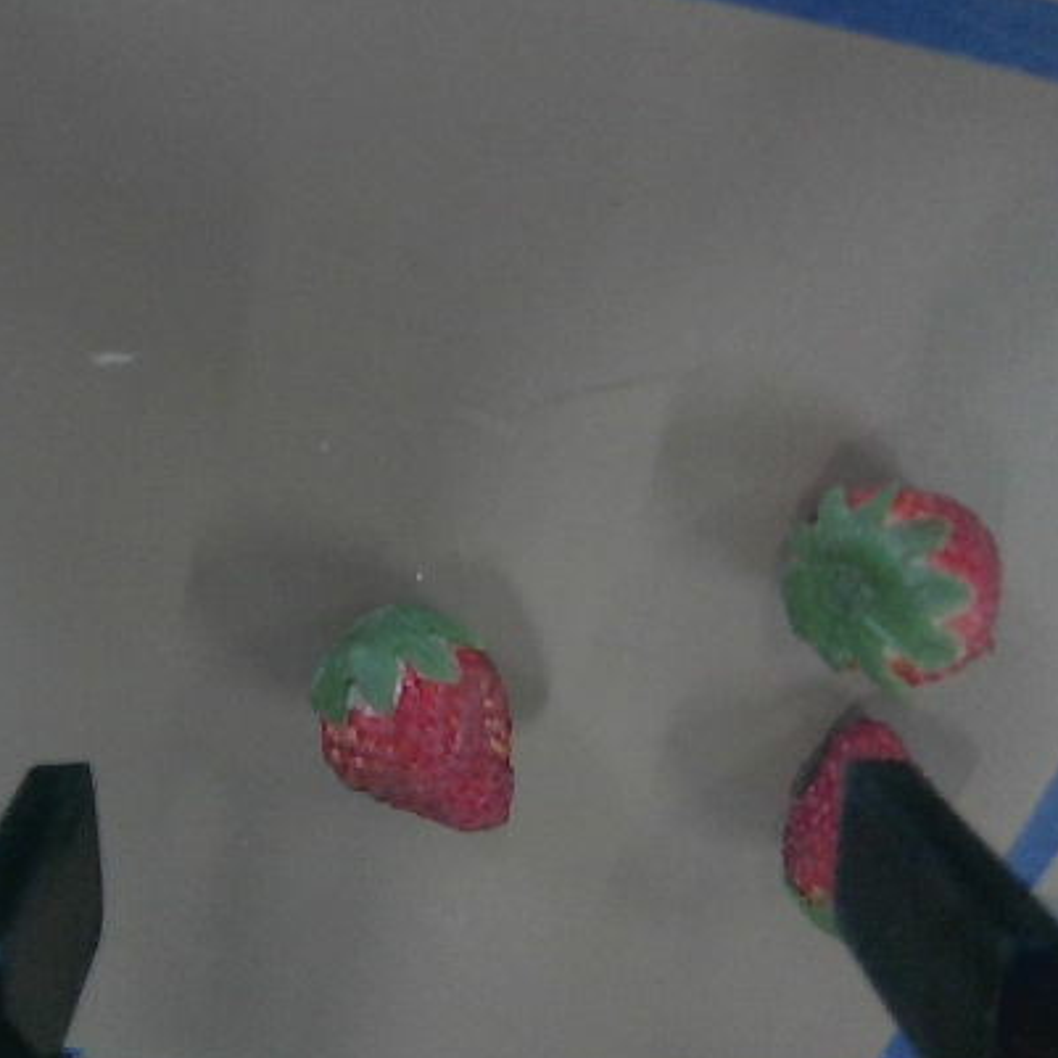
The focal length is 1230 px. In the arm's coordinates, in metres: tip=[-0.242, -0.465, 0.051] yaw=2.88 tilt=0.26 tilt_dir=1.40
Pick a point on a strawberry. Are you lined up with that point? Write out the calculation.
Strawberry: pixel (410, 695)
Spot straight below the gripper: (445, 624)
Gap right in the picture ≈ -0.005 m
Gap up in the picture ≈ -0.007 m
Picture right, in the arm's axes = (cos(yaw), sin(yaw)) = (cos(2.88), sin(2.88)) = (-0.966, 0.259)
Picture up, in the arm's axes = (-sin(yaw), cos(yaw)) = (-0.259, -0.966)
Move = gap right × picture right + gap up × picture up = -0.005 × (-0.966, 0.259) + (-0.007) × (-0.259, -0.966) = (0.007, 0.005) m
Target = tip + move = (-0.242, -0.465) + (0.007, 0.005) = (-0.235, -0.460) m
Length of the move = √(0.007² + 0.005²) = 0.009 m
Lined up (within 0.02 m)? 0.009 < 0.02, so yes
